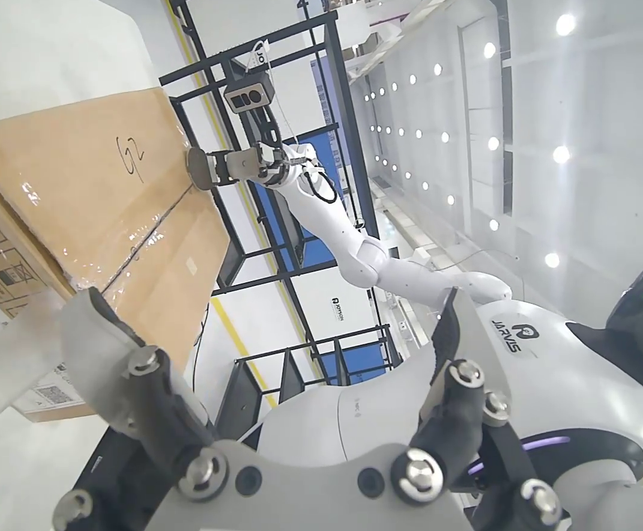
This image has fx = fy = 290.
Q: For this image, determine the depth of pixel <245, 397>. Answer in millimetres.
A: About 1825 mm.
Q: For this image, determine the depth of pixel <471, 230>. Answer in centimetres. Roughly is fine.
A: Approximately 565 cm.
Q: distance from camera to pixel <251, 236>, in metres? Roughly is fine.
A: Roughly 3.08 m.
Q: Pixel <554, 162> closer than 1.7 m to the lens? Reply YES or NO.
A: NO.
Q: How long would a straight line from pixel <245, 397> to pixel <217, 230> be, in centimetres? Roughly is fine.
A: Approximately 169 cm.
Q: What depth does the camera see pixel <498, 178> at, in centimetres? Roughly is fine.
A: The depth is 484 cm.
